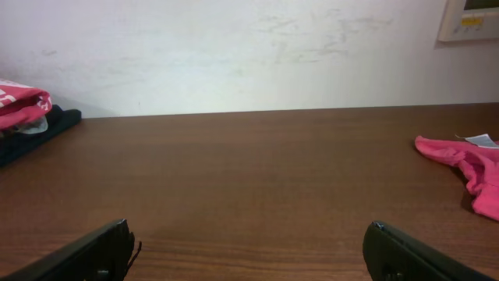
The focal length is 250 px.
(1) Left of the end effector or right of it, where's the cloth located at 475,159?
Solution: right
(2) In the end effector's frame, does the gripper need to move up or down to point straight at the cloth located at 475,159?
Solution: down
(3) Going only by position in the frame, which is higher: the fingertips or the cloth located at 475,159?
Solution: the cloth located at 475,159
